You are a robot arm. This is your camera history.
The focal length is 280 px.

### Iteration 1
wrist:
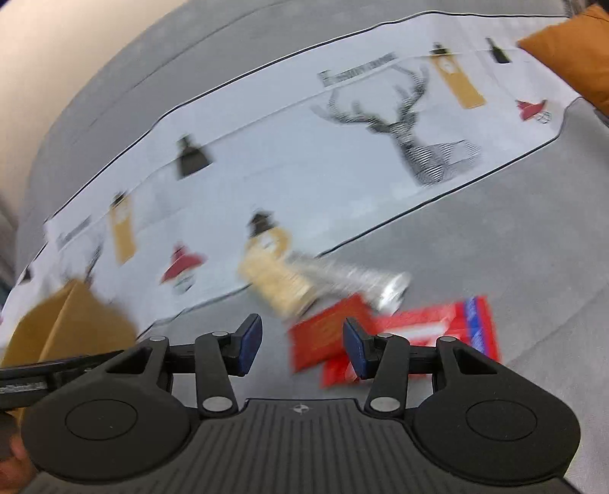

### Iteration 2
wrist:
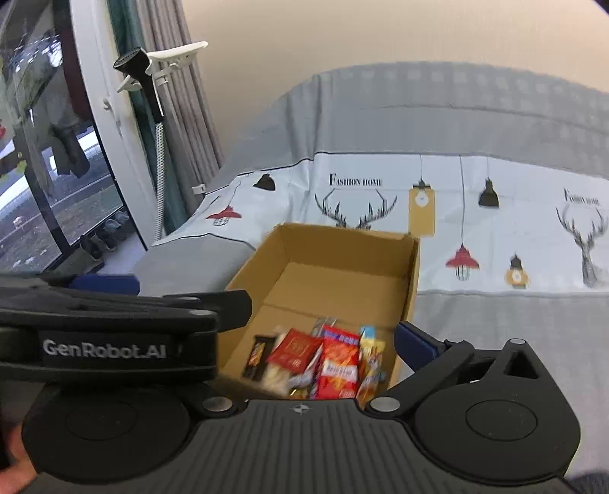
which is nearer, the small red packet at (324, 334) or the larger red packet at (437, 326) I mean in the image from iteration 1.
Pretty sure it's the larger red packet.

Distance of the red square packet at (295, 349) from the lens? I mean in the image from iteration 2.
The camera is 41.2cm from the red square packet at (295, 349).

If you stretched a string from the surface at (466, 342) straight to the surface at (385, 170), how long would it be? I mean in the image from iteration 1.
approx 25.0cm

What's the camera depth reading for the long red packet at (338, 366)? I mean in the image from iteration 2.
I'd estimate 39.7cm.

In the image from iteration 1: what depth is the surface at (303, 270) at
Somewhere near 29.4cm.

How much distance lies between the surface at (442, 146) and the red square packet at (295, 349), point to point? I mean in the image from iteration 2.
Just about 55.5cm.

